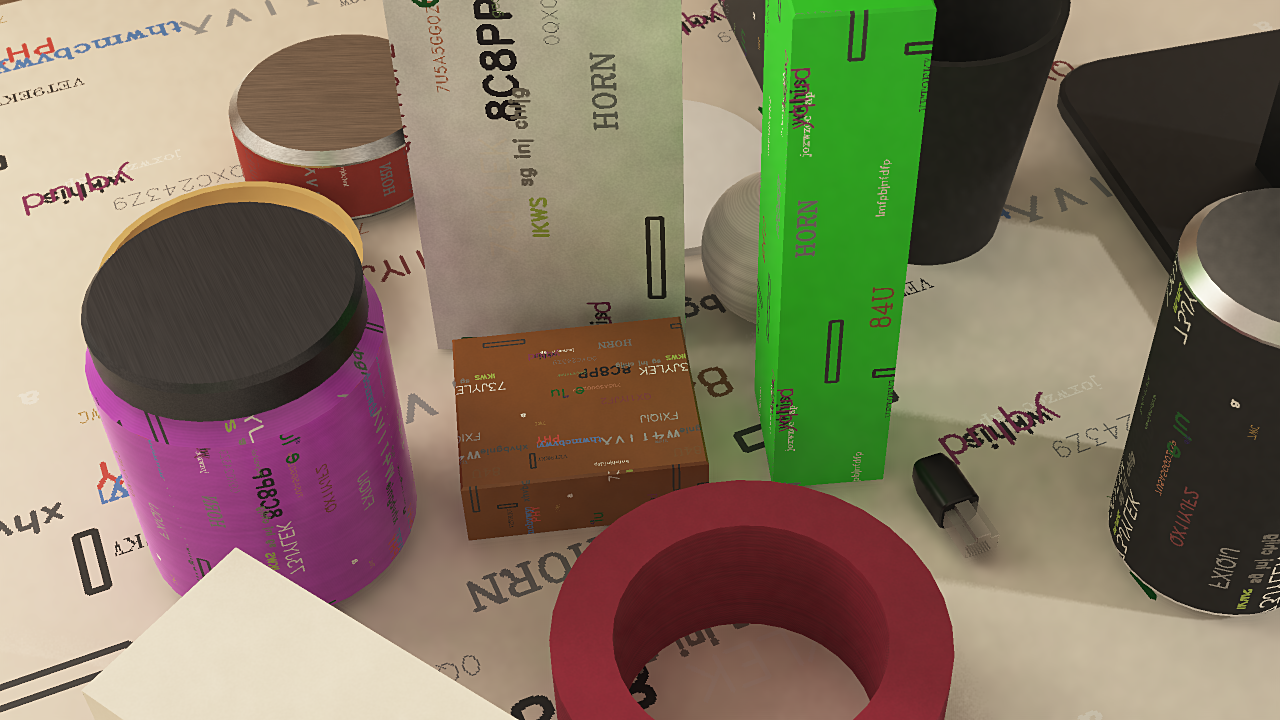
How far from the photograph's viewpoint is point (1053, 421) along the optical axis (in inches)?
22.87

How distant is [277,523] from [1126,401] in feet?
0.957

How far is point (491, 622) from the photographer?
52.8 centimetres

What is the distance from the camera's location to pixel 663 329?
1.903 ft

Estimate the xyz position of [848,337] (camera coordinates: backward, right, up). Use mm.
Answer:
(-515, 63, 7)

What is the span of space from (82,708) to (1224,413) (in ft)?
1.127

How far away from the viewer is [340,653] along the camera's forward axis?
435 millimetres

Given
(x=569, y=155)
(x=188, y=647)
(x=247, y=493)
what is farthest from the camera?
(x=569, y=155)

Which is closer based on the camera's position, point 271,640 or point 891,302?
point 271,640

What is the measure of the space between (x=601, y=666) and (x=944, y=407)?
0.186 metres

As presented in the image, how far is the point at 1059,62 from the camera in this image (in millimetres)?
726

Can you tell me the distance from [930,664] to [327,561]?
0.602 feet

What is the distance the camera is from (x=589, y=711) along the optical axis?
1.470 feet

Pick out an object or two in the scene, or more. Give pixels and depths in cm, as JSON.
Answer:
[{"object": "plug", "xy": [954, 504], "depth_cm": 54.1}, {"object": "can", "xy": [326, 123], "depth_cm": 65.3}]

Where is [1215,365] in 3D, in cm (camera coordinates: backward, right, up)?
(-45.6, 15.5, -0.1)

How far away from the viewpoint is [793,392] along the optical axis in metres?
0.530

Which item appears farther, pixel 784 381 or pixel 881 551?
pixel 784 381

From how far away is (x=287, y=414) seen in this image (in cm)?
47.0
